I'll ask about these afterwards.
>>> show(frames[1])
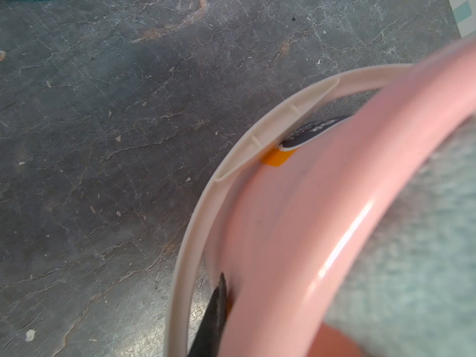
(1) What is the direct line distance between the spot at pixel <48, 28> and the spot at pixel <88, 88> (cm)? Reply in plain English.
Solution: The spot at pixel <48, 28> and the spot at pixel <88, 88> are 6 centimeters apart.
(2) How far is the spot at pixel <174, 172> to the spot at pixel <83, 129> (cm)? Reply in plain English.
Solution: From the spot at pixel <174, 172> to the spot at pixel <83, 129> it is 9 centimeters.
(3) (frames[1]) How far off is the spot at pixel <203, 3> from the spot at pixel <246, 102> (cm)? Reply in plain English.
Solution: Straight-line distance, the spot at pixel <246, 102> to the spot at pixel <203, 3>: 12 centimeters.
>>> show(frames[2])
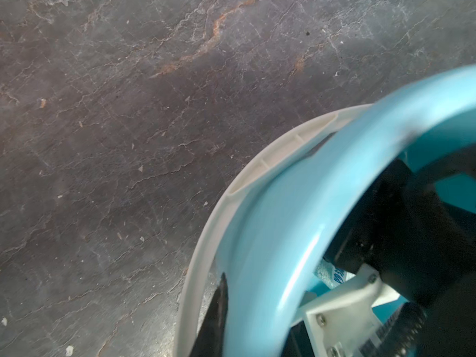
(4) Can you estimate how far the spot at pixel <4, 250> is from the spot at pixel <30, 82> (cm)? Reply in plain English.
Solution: A straight line from the spot at pixel <30, 82> to the spot at pixel <4, 250> would be 15 centimeters long.
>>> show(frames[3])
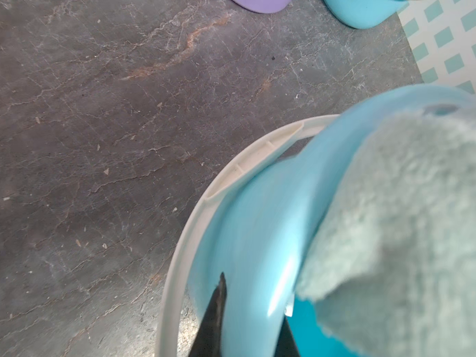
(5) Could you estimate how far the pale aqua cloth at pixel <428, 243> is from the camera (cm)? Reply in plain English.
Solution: Looking through the camera, the pale aqua cloth at pixel <428, 243> is about 5 centimeters away.
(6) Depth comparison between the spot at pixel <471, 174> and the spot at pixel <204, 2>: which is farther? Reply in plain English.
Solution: Of the pair the spot at pixel <471, 174> and the spot at pixel <204, 2>, the one farther out is the spot at pixel <204, 2>.
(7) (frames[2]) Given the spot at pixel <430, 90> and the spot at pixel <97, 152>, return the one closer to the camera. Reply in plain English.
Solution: The spot at pixel <430, 90> and the spot at pixel <97, 152> differ in depth, and the closer of them is the spot at pixel <430, 90>.
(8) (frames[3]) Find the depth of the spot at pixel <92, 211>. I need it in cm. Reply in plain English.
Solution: Along the camera's viewing axis, the spot at pixel <92, 211> is 22 centimeters out.
